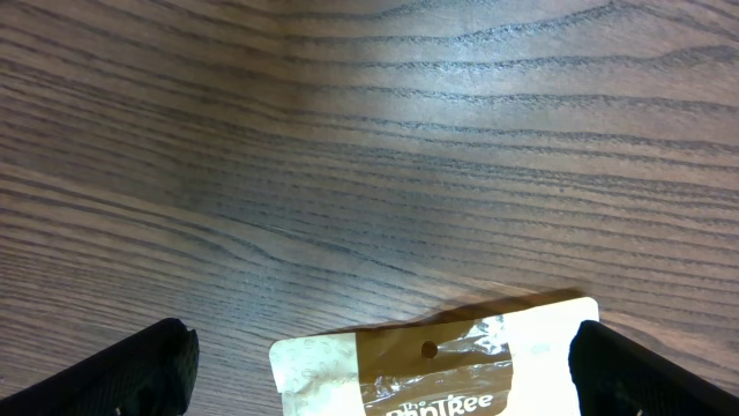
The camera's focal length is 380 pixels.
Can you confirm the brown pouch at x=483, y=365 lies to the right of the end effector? Yes.
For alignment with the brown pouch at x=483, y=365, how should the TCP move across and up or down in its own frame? Right 5.2cm / down 6.7cm.
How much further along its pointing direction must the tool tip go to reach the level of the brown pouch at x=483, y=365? 5.1cm.
